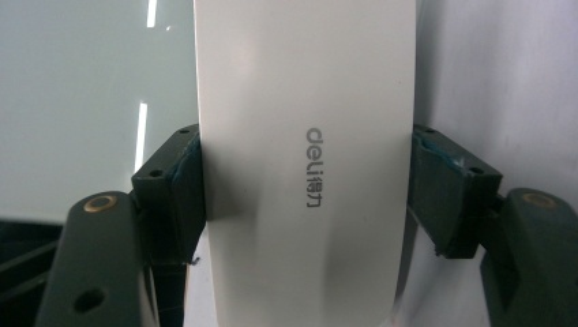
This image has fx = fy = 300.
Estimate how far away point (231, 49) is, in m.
0.081
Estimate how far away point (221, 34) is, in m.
0.080
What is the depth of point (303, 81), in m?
0.083
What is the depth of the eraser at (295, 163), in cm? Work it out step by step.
Actual size ≈ 6.1 cm
Opposite edges: (203, 163), (409, 163)
Size in the image = 409 - 203 = 206 px
Distance = focal length × actual size / size in the image = 300 × 6.1 / 206 = 8.9 cm
